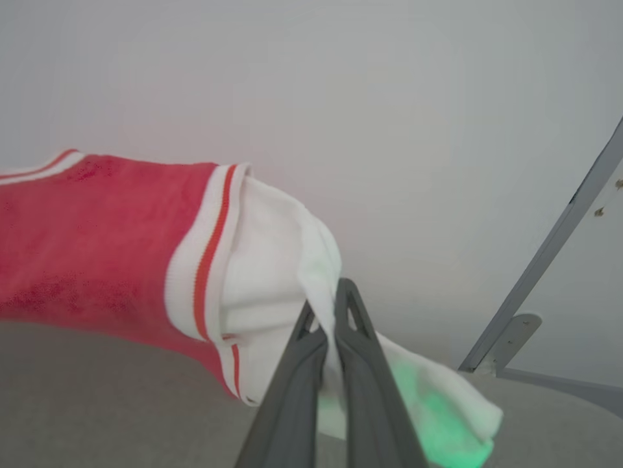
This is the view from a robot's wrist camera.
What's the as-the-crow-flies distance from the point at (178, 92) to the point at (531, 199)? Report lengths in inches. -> approximately 12.6 inches
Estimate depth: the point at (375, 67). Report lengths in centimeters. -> approximately 23.4 centimeters
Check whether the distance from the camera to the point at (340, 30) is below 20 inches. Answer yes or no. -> yes
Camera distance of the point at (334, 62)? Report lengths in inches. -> approximately 9.2 inches
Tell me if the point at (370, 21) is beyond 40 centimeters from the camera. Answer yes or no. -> no
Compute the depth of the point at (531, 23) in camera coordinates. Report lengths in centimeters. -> approximately 20.6 centimeters
